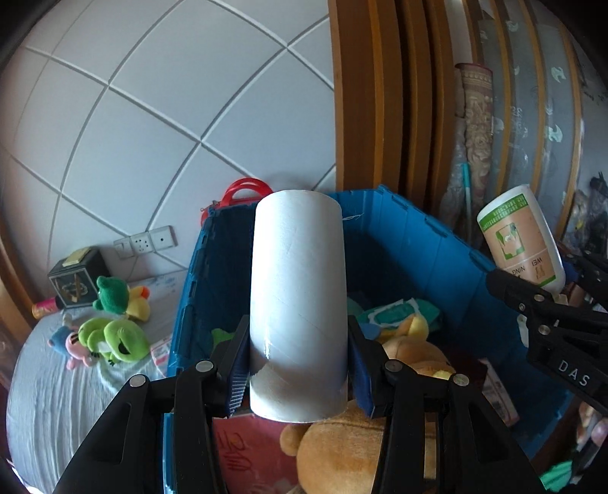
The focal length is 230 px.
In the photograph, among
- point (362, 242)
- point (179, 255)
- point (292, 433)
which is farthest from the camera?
point (179, 255)

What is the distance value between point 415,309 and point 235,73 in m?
0.785

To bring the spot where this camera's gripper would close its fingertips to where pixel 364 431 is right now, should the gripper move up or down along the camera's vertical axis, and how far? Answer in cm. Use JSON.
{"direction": "down", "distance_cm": 4.7}

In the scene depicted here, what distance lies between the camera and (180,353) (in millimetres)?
171

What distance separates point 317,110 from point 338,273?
759 mm

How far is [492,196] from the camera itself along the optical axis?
908 millimetres

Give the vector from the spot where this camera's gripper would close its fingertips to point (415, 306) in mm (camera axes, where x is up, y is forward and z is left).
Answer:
(-45, 228, -198)

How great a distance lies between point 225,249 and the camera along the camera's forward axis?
44.6 centimetres

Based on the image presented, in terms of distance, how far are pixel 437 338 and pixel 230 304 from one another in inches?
14.53

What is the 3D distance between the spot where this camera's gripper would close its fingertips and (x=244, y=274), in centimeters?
44.4

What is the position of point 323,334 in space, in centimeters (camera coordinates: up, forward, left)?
(-3.0, 9.0, -1.0)

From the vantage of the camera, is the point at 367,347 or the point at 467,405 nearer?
the point at 467,405

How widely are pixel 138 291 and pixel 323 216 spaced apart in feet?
2.267

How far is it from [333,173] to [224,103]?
45.9 centimetres

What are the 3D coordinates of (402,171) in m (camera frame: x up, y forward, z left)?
(0.318, 0.743, -0.370)

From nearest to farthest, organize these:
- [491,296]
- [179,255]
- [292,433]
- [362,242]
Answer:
[292,433]
[491,296]
[362,242]
[179,255]

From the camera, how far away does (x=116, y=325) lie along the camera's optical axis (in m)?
0.409

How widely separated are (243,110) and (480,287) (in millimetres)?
750

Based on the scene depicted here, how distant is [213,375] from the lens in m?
0.070

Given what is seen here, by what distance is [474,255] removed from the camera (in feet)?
0.890

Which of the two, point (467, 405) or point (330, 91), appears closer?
point (467, 405)

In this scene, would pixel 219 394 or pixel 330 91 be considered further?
pixel 330 91

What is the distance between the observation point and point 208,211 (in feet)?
1.449

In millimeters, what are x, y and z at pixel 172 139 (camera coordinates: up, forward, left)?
(375, 584, 399)

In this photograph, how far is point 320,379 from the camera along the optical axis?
0.276 ft

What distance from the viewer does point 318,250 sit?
10.0 centimetres

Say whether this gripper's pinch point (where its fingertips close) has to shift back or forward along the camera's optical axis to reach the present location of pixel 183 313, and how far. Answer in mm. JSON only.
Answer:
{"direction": "forward", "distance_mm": 80}
